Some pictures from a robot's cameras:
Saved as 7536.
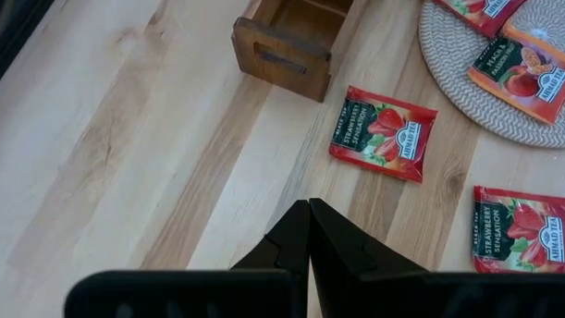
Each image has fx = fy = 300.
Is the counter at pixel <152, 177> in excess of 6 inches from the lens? Yep.
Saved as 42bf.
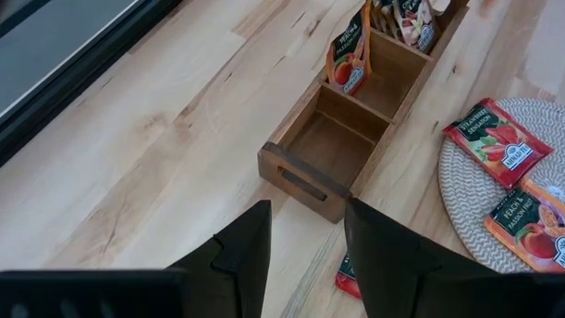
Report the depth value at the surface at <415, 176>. 10.6 inches.
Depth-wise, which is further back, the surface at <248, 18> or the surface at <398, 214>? The surface at <248, 18>.
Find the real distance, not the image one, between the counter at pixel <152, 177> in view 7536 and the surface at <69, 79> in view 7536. 4.8 inches.
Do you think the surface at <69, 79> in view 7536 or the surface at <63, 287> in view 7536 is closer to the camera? The surface at <63, 287> in view 7536.
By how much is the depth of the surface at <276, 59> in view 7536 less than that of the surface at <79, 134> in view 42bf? 2.1 inches.
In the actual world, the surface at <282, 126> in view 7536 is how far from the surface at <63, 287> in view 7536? 8.2 inches.
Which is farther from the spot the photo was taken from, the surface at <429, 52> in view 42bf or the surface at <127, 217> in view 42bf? The surface at <429, 52> in view 42bf.
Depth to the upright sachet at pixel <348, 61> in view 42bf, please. 10.1 inches.
